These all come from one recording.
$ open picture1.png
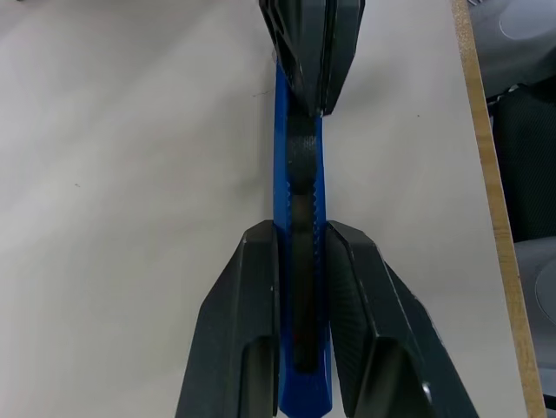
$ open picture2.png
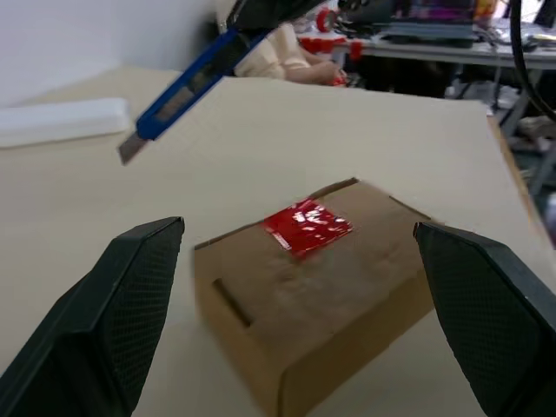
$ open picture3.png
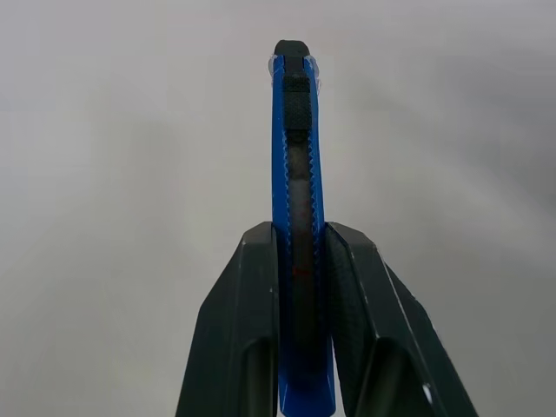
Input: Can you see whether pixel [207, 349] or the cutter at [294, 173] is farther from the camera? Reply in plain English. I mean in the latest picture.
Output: Comparing the cutter at [294, 173] and pixel [207, 349], the more distant object is the cutter at [294, 173].
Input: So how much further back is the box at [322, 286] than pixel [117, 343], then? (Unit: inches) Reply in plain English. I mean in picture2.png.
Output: The depth gap between pixel [117, 343] and the farther box at [322, 286] is 4.1 inches.
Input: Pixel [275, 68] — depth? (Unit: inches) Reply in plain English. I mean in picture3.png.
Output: The depth of pixel [275, 68] is 4.5 inches.
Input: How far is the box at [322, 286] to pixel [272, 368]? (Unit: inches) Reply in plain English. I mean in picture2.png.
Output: A string stretched from the box at [322, 286] to pixel [272, 368] would measure 1.8 inches.
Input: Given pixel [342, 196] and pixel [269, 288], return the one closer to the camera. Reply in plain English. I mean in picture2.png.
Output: Of pixel [342, 196] and pixel [269, 288], the lower depth value goes to pixel [269, 288].
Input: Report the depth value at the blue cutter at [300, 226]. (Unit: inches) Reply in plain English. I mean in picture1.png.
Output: The z-distance from the camera to the blue cutter at [300, 226] is 3.7 inches.
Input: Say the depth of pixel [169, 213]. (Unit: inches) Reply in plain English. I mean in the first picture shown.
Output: Pixel [169, 213] appears at a camera distance of 4.5 inches.
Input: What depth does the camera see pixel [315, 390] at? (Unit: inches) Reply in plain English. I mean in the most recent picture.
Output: Pixel [315, 390] lies at roughly 3.1 inches from the camera.
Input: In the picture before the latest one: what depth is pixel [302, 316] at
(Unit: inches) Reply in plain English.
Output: The distance between the lens and pixel [302, 316] is 6.0 inches.
